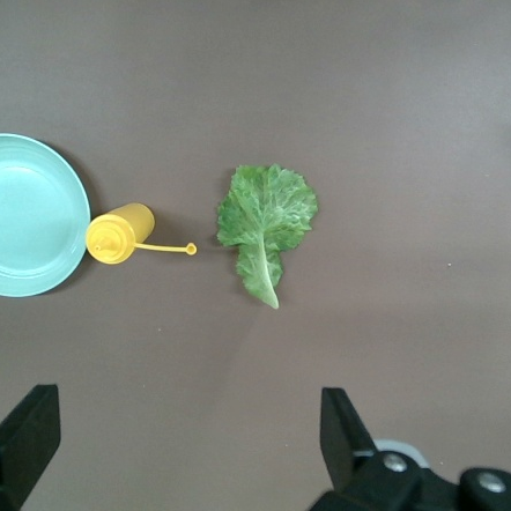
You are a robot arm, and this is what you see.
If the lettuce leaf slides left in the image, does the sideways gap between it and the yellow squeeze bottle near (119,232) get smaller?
yes

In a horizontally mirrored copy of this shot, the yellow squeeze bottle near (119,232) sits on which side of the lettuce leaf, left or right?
right

